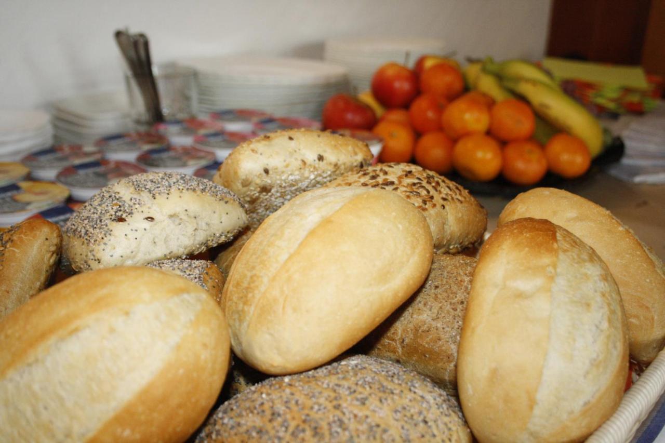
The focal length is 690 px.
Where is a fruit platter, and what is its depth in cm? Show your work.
Position in the image: (479, 123)
Edge pixels: (330, 99), (622, 147)
Size in pixels = √((622 - 330)² + (147 - 99)²) = 296 px
Actual size ≈ 34.0 cm
Distance = focal length × actual size / size in pixels = 690 × 34.0 / 296 = 79.3 cm
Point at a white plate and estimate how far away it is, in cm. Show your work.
Position in the image: (266, 70)
Edge pixels: (178, 62), (347, 72)
Size in pixels = √((347 - 178)² + (72 - 62)²) = 169 px
Actual size ≈ 21.0 cm
Distance = focal length × actual size / size in pixels = 690 × 21.0 / 169 = 85.7 cm
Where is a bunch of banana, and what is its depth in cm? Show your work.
Position in the image: (538, 98)
Edge pixels: (474, 63), (603, 139)
Size in pixels = √((603 - 474)² + (139 - 63)²) = 150 px
Actual size ≈ 17.9 cm
Distance = focal length × actual size / size in pixels = 690 × 17.9 / 150 = 82.3 cm
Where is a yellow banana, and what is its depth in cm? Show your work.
Position in the image: (560, 111)
Edge pixels: (507, 78), (602, 142)
Size in pixels = √((602 - 507)² + (142 - 78)²) = 115 px
Actual size ≈ 13.4 cm
Distance = focal length × actual size / size in pixels = 690 × 13.4 / 115 = 80.4 cm
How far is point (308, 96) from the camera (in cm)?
84.2
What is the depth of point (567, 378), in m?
0.396
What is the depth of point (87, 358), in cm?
37.7
